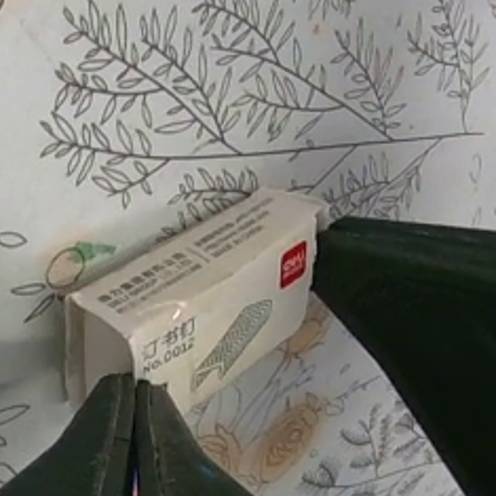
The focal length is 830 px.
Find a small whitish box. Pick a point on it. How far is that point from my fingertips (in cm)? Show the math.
Where the fingertips would meet: pixel (134, 399), depth ≈ 14.9 cm
Small whitish box: pixel (188, 313), depth ≈ 14.7 cm
Forward = object depth − fingertip depth = 14.7 − 14.9 = -0.2 cm
Right of the fingertips ≈ 1.0 cm
Down from the fingertips ≈ -1.5 cm
Distance = √(forward² + right² + down²) = √((-0.2)² + 1.0² + (-1.5)²) = 1.8 cm
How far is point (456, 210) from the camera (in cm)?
24.8
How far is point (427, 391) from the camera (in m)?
0.172
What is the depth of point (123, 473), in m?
0.100
